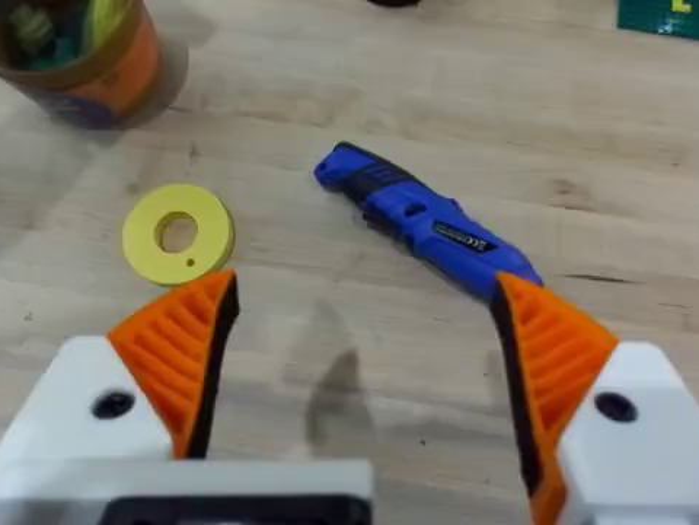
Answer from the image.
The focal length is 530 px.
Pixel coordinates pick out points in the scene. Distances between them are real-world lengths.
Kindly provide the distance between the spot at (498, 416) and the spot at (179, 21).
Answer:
The spot at (179, 21) lies at a distance from the spot at (498, 416) of about 46.8 cm.
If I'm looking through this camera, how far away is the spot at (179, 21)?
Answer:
The z-distance from the camera to the spot at (179, 21) is 52.2 cm.
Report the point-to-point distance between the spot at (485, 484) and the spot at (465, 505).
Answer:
Measured in 3D, the distance from the spot at (485, 484) to the spot at (465, 505) is 2.1 cm.
